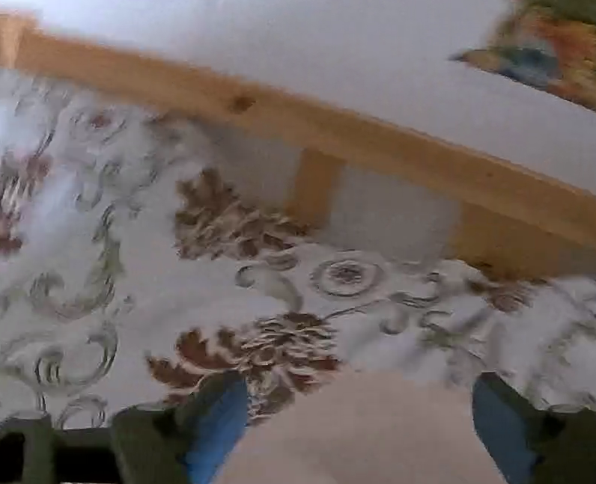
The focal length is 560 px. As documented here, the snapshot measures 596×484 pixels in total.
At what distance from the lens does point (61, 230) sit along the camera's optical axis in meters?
0.503

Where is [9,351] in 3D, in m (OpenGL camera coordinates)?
(-0.215, -0.079, -0.366)

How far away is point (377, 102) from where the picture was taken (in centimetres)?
62.4

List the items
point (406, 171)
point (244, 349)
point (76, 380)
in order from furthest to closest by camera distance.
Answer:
1. point (406, 171)
2. point (244, 349)
3. point (76, 380)

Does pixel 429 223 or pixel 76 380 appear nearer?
pixel 76 380

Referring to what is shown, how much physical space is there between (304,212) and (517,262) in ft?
0.792

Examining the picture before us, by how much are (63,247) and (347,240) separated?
0.997 feet

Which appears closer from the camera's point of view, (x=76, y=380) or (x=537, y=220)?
(x=76, y=380)

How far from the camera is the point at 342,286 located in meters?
0.518

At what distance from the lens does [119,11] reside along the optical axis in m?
0.697

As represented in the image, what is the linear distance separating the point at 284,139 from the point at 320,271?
0.540 feet

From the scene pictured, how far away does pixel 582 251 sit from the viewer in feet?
1.729

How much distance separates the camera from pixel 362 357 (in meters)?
0.417

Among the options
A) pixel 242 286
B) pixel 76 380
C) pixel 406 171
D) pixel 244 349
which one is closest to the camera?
pixel 76 380

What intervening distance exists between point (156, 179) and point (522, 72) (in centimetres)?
42.0

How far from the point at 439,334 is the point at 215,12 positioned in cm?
48.0

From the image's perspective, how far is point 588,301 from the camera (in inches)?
17.71

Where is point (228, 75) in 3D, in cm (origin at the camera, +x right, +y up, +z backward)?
(-8.2, 19.0, -61.4)

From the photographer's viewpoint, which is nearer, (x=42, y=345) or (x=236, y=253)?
(x=42, y=345)

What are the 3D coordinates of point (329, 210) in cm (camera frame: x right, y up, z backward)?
(3.5, 3.5, -61.8)

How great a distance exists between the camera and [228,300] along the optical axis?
0.473 meters

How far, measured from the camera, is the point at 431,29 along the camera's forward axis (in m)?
0.585

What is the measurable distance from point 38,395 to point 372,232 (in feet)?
1.278
